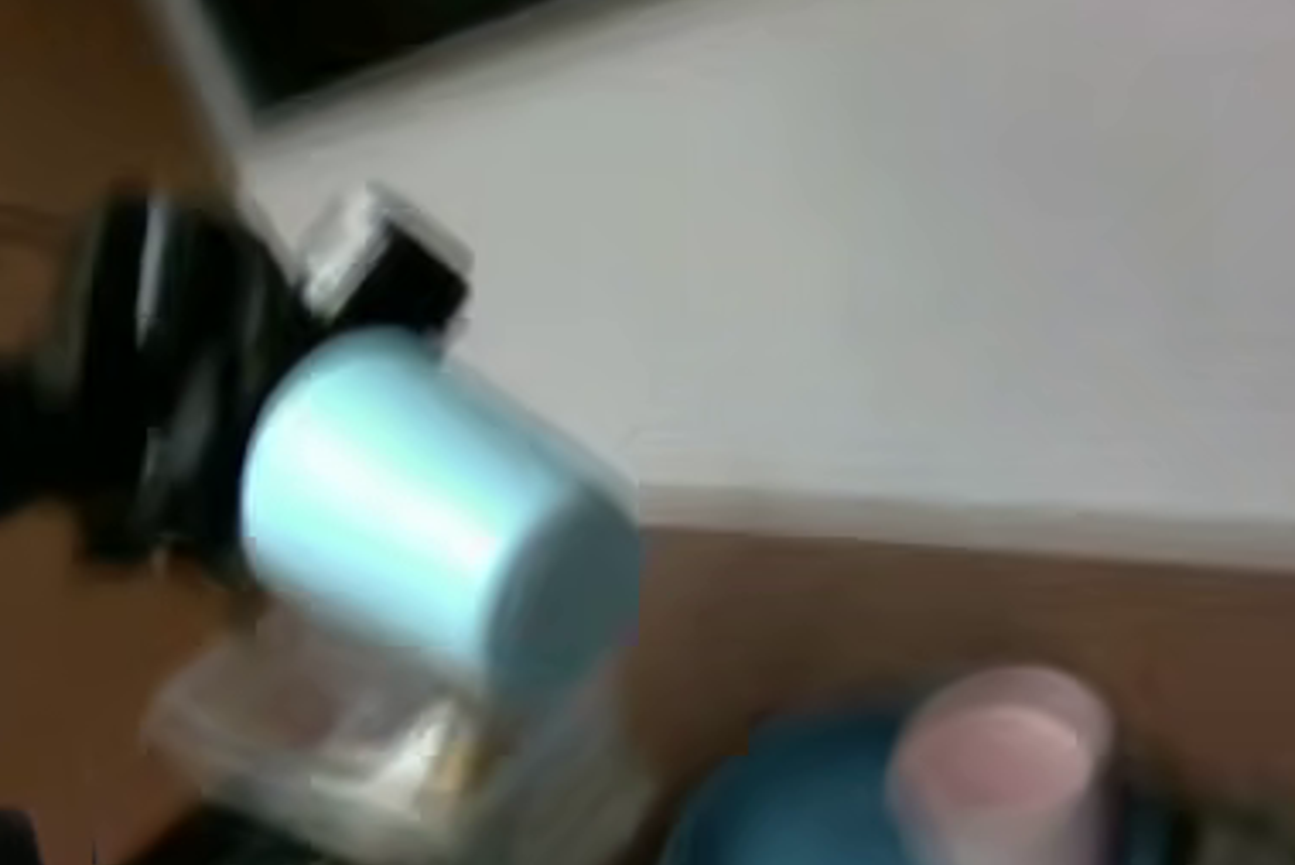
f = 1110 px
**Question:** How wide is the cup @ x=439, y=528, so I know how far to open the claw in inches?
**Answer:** 2.8 in

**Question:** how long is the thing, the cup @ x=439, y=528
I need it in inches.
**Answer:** 4.4 in

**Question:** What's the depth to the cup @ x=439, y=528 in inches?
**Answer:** 10.6 in

